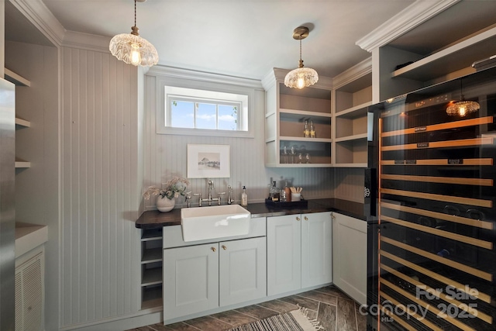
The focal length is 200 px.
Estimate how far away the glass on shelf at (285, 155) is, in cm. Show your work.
Edges: (285, 145), (285, 163)
Actual size: about 22.5 cm
Size in the image = 163 - 145 = 18 px
Depth = focal length * actual size / size in the image = 200 * 22.5 / 18 = 250.0 cm
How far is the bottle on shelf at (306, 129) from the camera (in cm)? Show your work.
Edges: (305, 120), (306, 137)
Actual size: about 21.9 cm
Size in the image = sqrt((306 - 305)^2 + (137 - 120)^2) = 17 px
Depth = focal length * actual size / size in the image = 200 * 21.9 / 17 = 257.6 cm
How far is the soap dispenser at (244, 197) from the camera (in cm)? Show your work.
Edges: (244, 185), (244, 206)
Actual size: about 24.0 cm
Size in the image = 206 - 185 = 21 px
Depth = focal length * actual size / size in the image = 200 * 24.0 / 21 = 228.6 cm
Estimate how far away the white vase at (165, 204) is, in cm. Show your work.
Edges: (155, 203), (175, 203)
Actual size: about 19.1 cm
Size in the image = 175 - 155 = 20 px
Depth = focal length * actual size / size in the image = 200 * 19.1 / 20 = 191.0 cm
